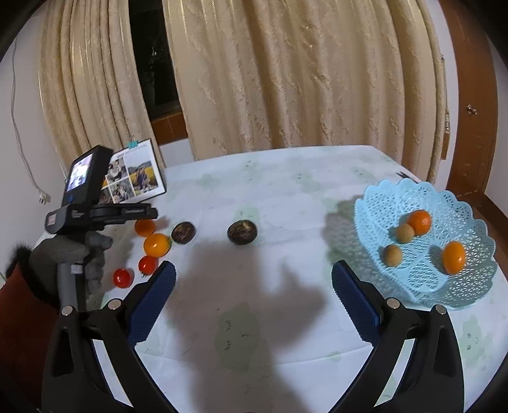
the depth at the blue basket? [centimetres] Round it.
23
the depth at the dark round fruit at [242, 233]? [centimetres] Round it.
26
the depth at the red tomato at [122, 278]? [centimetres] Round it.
21
